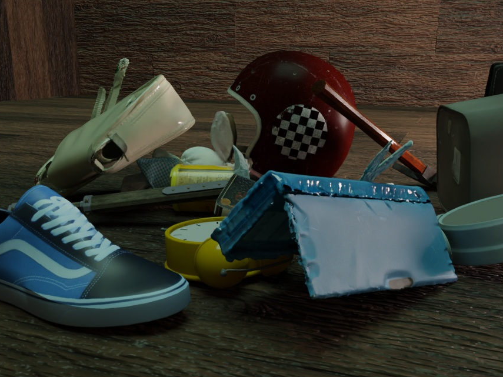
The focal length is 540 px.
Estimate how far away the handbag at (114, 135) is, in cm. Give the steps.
Edges: (160, 74), (72, 192)
Real size across the line of sight: about 21.3 cm
Size in pixels = sqrt((160 - 72)^2 + (192 - 74)^2) = 147 px
Depth = focal length * real size / size in pixels = 540 * 21.3 / 147 = 78.2 cm
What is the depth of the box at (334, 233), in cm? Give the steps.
Edges: (211, 236), (452, 261)
Real size across the line of sight: about 21.7 cm
Size in pixels = sqrt((452 - 211)^2 + (261 - 236)^2) = 242 px
Depth = focal length * real size / size in pixels = 540 * 21.7 / 242 = 48.4 cm
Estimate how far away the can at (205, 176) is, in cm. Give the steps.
Edges: (170, 173), (233, 173)
Real size across the line of sight: about 8.9 cm
Size in pixels = 233 - 170 = 63 px
Depth = focal length * real size / size in pixels = 540 * 8.9 / 63 = 76.3 cm
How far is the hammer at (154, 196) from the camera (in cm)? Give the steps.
Edges: (79, 210), (244, 158)
Real size across the line of sight: about 22.4 cm
Size in pixels = sqrt((244 - 79)^2 + (210 - 158)^2) = 173 px
Depth = focal length * real size / size in pixels = 540 * 22.4 / 173 = 69.9 cm
